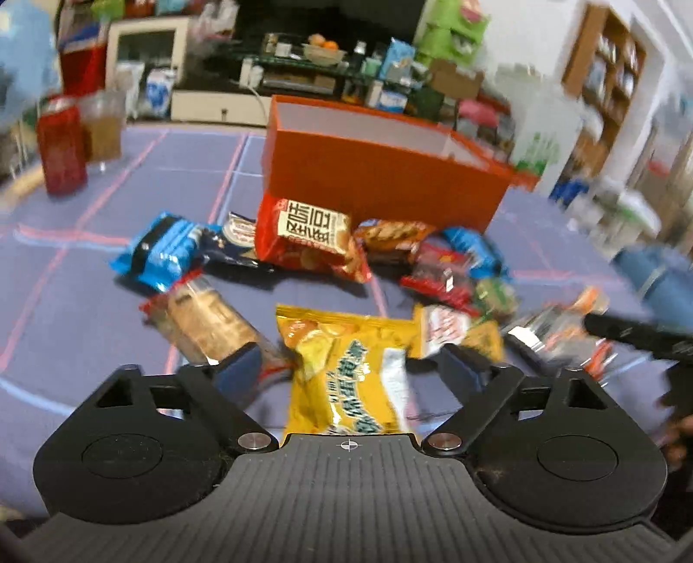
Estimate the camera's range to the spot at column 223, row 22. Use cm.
about 126.3 centimetres

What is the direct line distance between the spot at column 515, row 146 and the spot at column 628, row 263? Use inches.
about 49.8 inches

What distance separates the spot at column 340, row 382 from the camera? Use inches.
about 6.8 inches

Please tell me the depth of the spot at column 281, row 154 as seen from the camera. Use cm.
about 27.9 centimetres

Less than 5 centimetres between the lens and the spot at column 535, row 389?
no

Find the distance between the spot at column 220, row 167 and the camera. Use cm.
about 40.3 centimetres

